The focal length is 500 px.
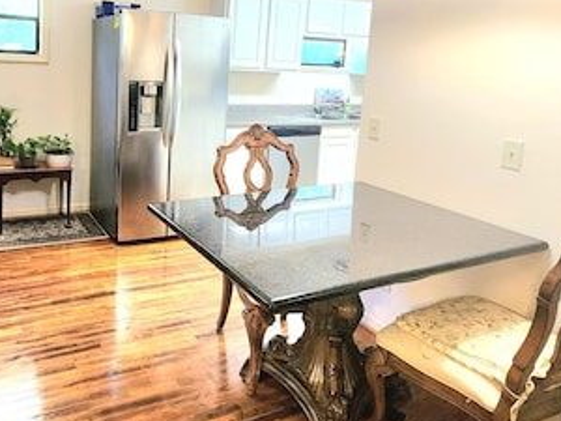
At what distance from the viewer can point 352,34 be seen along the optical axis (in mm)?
5203

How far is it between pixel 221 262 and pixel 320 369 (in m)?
0.76

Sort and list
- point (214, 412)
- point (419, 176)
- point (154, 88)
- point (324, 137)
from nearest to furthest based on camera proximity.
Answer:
point (214, 412), point (419, 176), point (154, 88), point (324, 137)

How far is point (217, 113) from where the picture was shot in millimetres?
3998

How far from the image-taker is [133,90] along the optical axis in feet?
11.5

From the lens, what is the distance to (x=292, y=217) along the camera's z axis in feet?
7.19

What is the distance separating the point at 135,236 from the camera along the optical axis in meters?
3.80

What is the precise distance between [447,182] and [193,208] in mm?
1203

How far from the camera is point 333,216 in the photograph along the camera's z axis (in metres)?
2.25

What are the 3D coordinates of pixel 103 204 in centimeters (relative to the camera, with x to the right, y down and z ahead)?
(-149, -6, 399)

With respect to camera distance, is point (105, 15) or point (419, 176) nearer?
point (419, 176)

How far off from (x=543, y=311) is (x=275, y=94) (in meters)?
4.04

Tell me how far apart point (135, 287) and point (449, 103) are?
208 cm

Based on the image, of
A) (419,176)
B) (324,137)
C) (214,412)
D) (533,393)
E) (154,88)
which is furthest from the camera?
(324,137)

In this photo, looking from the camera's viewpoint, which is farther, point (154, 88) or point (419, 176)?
point (154, 88)

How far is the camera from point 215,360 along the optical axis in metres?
2.52

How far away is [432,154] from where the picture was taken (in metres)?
2.54

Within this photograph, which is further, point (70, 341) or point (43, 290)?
point (43, 290)

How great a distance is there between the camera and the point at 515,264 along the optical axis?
7.52ft

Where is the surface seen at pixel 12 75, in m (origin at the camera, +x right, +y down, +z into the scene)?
(-2.21, -1.10, 3.65)

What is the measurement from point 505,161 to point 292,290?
4.14 ft

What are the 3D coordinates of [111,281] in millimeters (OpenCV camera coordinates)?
(-1103, 440, 3147)

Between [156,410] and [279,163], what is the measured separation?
2928 millimetres
